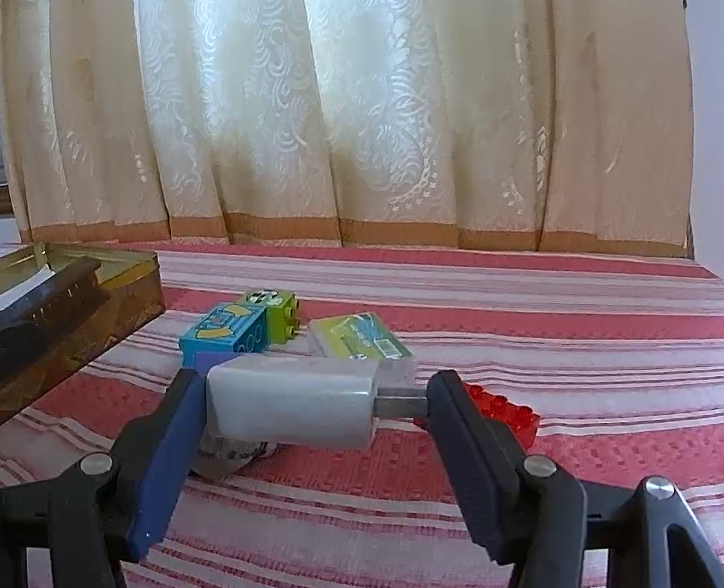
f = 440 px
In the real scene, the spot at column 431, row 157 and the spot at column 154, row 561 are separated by 50 centimeters, point to point.
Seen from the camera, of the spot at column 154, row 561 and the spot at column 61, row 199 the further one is the spot at column 61, row 199.
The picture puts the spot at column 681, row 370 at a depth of 27 centimeters.
